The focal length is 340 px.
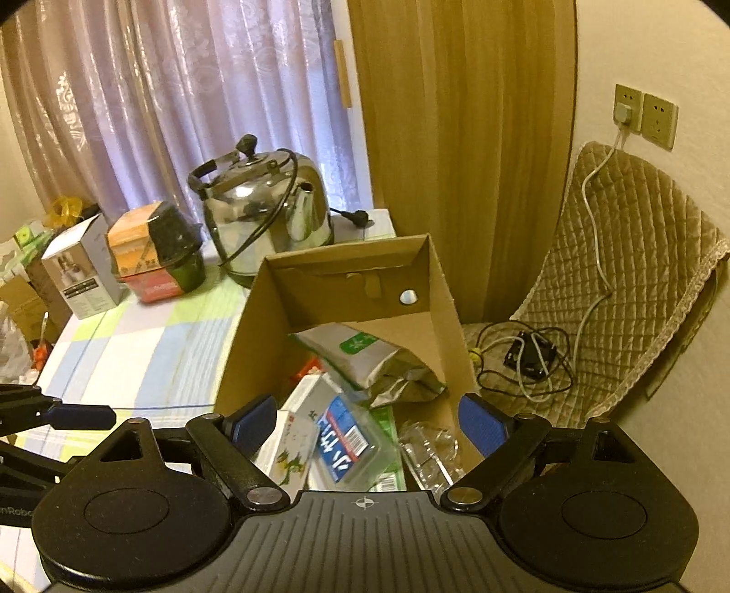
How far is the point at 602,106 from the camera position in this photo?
48.9 centimetres

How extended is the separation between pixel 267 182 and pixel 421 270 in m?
0.264

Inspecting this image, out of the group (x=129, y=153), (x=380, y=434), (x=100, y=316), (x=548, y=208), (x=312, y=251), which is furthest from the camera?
(x=129, y=153)

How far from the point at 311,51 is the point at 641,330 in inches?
57.44

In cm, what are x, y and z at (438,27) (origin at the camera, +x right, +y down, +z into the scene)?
(14.3, -55.7, 46.9)

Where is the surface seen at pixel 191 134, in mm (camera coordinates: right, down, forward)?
(-802, -838, 1264)

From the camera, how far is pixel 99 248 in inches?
22.01

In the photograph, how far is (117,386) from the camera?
45.7 centimetres

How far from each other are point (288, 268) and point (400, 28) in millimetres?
513

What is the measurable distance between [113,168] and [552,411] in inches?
79.48

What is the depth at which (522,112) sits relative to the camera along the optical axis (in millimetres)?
599

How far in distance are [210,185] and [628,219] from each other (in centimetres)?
70.9

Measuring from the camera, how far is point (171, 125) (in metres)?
1.189

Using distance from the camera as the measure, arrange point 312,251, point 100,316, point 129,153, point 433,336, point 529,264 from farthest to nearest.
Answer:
1. point 129,153
2. point 529,264
3. point 100,316
4. point 433,336
5. point 312,251

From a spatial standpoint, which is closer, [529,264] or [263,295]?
[263,295]

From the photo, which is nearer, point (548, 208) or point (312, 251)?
point (312, 251)

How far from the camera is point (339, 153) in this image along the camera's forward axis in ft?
4.702

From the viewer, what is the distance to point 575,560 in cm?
3.5

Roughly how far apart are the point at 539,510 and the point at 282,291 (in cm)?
43.6

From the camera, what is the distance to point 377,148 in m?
0.649

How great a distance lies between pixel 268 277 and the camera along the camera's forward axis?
42.6 centimetres

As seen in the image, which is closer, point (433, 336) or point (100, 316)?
point (433, 336)

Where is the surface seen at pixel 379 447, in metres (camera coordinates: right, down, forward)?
(0.012, 0.105, 0.256)
